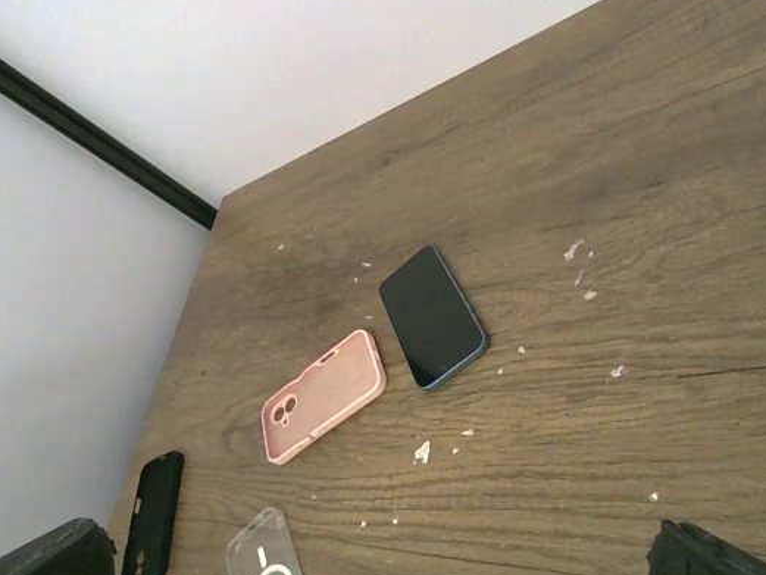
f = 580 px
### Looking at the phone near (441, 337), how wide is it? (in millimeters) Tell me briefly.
The span of the phone near (441, 337) from edge to edge is 73 millimeters.

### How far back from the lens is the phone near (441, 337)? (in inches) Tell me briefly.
Looking through the camera, the phone near (441, 337) is about 19.2 inches away.

